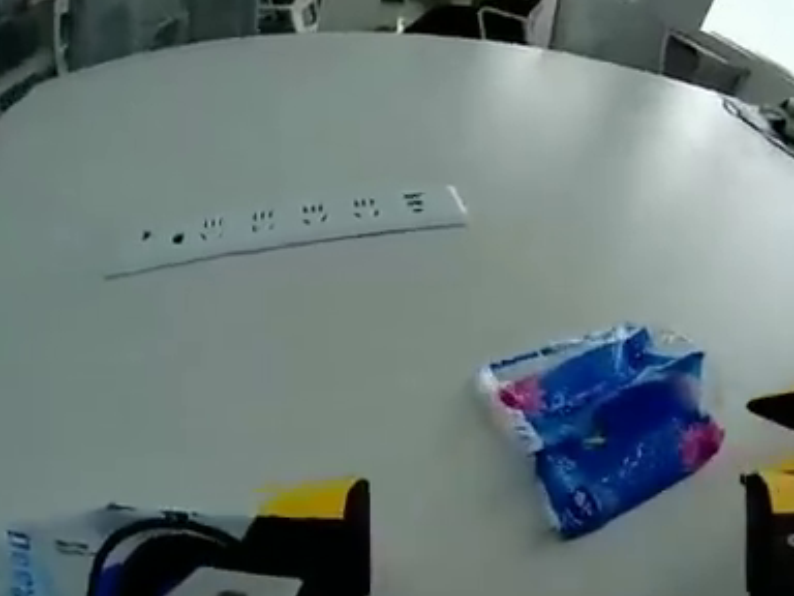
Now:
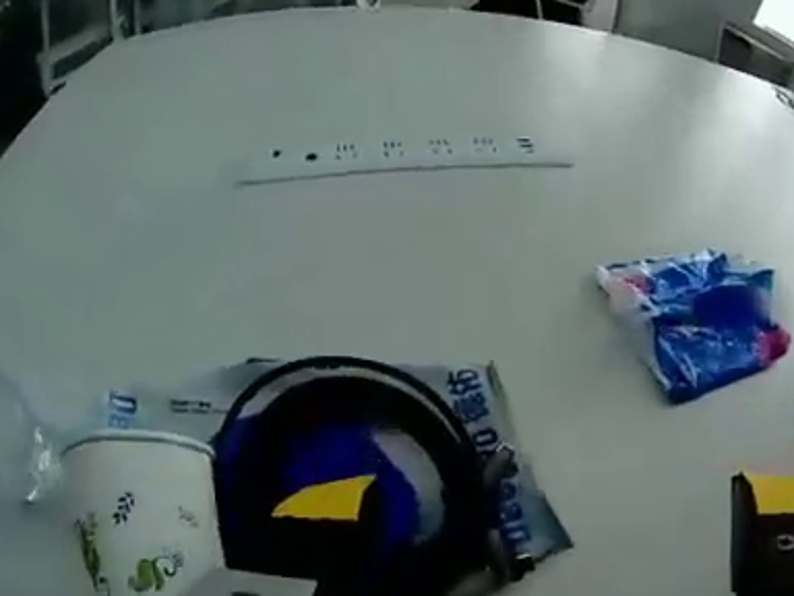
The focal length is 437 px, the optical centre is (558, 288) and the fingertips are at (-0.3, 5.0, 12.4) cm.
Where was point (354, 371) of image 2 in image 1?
[193, 532]
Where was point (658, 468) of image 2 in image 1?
out of view
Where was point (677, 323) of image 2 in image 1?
[572, 445]
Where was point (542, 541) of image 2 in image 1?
out of view
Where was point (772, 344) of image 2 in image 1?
[701, 443]
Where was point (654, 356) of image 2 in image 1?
[543, 489]
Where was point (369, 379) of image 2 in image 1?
[207, 542]
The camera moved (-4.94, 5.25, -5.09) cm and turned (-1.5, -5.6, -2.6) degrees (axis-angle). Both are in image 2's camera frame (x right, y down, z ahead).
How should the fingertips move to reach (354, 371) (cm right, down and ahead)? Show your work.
Match in image 1: (193, 532)
Lens distortion: too large to triangulate
Depth by eye: about 17.4 cm
Right of the camera: about -8.9 cm
Down from the camera: about 3.6 cm
From the fingertips = (right, down, depth) - fingertips = (-8.9, 3.6, 17.4) - (-0.3, 5.0, 12.4) = (-8.6, -1.4, 5.0) cm
Would the fingertips close on that exact spot? no
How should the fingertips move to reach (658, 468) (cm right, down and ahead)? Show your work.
Match in image 1: out of view, so can't triangulate
Depth by eye: about 21.4 cm
Right of the camera: about 5.3 cm
Down from the camera: about 9.6 cm
From the fingertips = (right, down, depth) - fingertips = (5.3, 9.6, 21.4) - (-0.3, 5.0, 12.4) = (5.6, 4.6, 9.0) cm
Would the fingertips close on that exact spot? no
